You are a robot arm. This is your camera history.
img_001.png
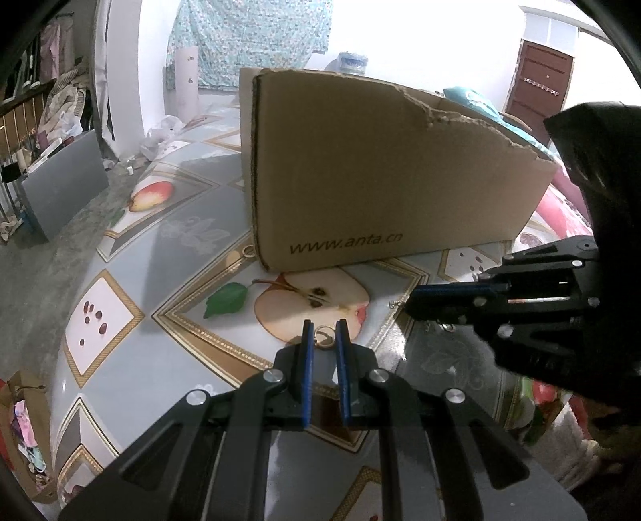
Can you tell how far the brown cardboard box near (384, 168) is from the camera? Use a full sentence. Measured from the camera, the brown cardboard box near (384, 168) is 4.5 inches away.
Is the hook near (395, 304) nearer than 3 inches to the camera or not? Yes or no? no
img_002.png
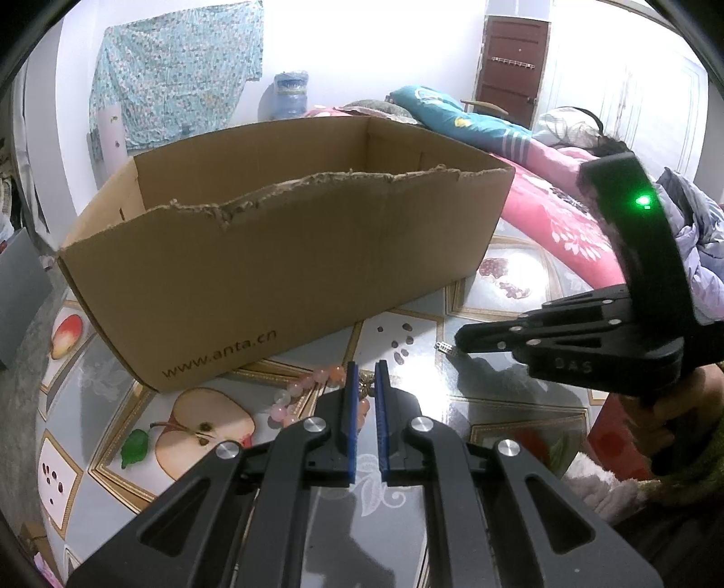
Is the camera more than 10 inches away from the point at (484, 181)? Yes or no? no
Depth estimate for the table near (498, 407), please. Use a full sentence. The distance from the camera to the table near (498, 407) is 6.2 inches.
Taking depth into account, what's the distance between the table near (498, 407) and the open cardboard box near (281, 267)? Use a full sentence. The real-world distance between the table near (498, 407) and the open cardboard box near (281, 267) is approximately 6.2 inches.
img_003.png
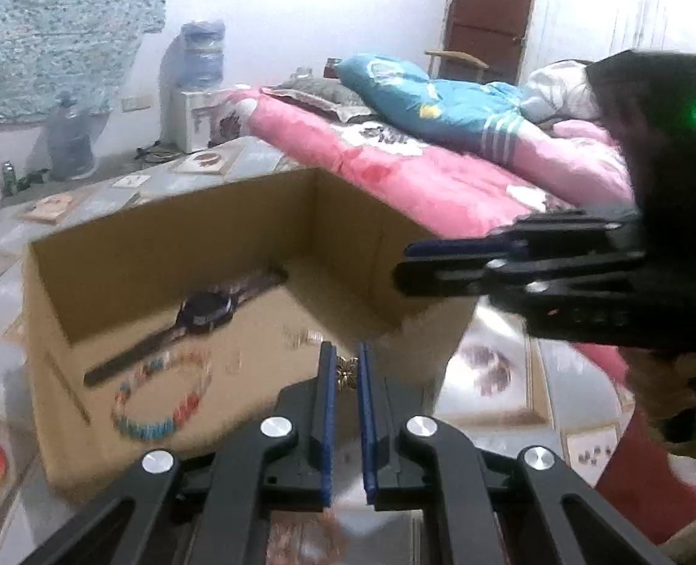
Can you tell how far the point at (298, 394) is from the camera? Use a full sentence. From where the picture was taken, the point at (298, 394) is about 3.8 inches away.
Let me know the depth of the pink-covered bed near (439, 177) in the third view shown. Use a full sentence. The depth at the pink-covered bed near (439, 177) in the third view shown is 23.7 inches.
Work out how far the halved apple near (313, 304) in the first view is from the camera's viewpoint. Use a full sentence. The range from the camera to the halved apple near (313, 304) in the first view is 5.6 inches.
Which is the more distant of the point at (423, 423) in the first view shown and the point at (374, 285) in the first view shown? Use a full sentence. Between the point at (374, 285) in the first view shown and the point at (423, 423) in the first view shown, the one that lies farther from the camera is the point at (374, 285) in the first view shown.
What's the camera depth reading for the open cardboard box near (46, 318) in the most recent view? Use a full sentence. Measured from the camera, the open cardboard box near (46, 318) in the most recent view is 8.6 inches away.
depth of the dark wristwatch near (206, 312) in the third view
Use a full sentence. The depth of the dark wristwatch near (206, 312) in the third view is 12.8 inches.
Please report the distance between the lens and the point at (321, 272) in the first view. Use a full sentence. Along the camera's viewing axis, the point at (321, 272) in the first view is 6.3 inches out.
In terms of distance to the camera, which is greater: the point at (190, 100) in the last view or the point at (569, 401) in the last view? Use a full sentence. For the point at (190, 100) in the last view versus the point at (569, 401) in the last view, the deeper object is the point at (190, 100) in the last view.
